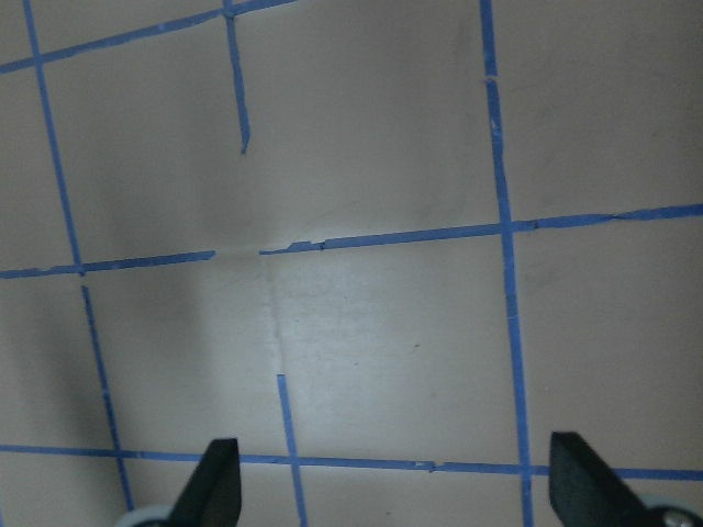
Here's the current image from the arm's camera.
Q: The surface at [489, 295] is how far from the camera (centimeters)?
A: 47.2 centimeters
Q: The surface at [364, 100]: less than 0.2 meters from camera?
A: no
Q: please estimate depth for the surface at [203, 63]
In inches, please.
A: 19.9 inches
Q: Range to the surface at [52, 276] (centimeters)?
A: 60.9 centimeters
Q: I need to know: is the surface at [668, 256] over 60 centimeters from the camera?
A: no
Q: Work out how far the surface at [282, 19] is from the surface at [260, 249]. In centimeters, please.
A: 22.2 centimeters
